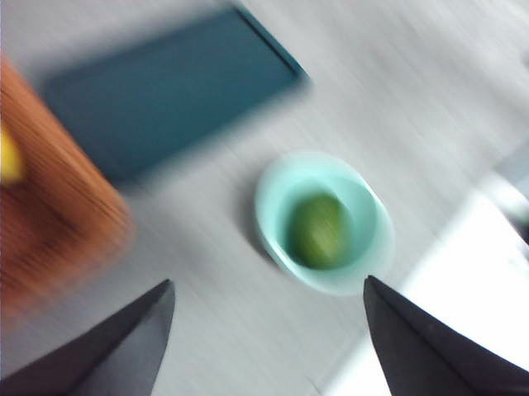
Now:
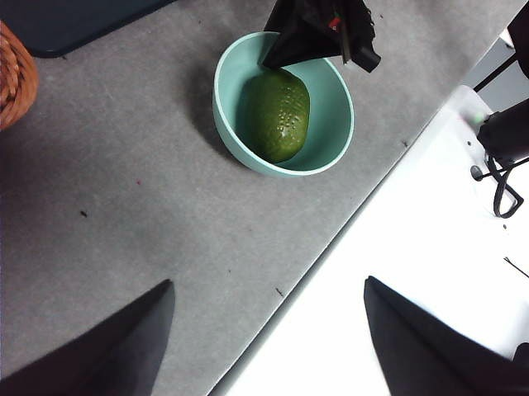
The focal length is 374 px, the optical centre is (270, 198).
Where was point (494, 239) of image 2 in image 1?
out of view
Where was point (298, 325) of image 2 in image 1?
out of view
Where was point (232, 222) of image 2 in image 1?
[277, 324]
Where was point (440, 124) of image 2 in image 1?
[474, 218]
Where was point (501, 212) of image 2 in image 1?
out of view
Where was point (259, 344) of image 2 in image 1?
out of view
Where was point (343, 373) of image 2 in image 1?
out of view
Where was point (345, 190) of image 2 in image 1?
hidden
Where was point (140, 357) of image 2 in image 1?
on the gripper
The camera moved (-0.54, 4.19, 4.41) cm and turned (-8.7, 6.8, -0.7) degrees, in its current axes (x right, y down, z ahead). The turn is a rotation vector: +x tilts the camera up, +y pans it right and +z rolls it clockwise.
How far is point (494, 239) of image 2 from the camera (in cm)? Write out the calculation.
Same point in image 1: out of view, so can't triangulate
Estimated depth ≈ 42.9 cm
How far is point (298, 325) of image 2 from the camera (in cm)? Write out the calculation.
Same point in image 1: out of view, so can't triangulate
Estimated depth ≈ 30.8 cm
